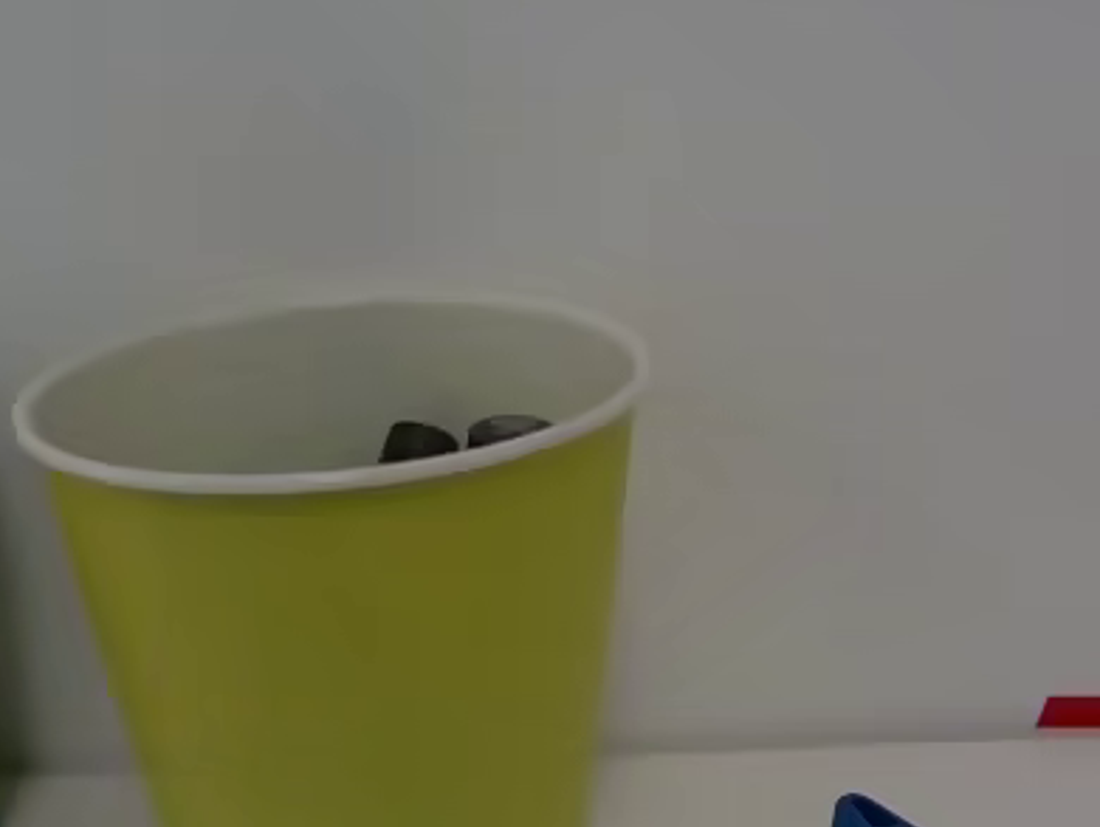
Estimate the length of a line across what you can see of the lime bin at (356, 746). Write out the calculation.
Real span ≈ 16.2 cm
Opposite edges: (128, 733), (610, 612)
Span in pixels = √((610 − 128)² + (733 − 612)²) = 497 px
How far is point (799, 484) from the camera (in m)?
0.49
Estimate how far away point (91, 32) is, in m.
0.41
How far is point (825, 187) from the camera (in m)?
0.43
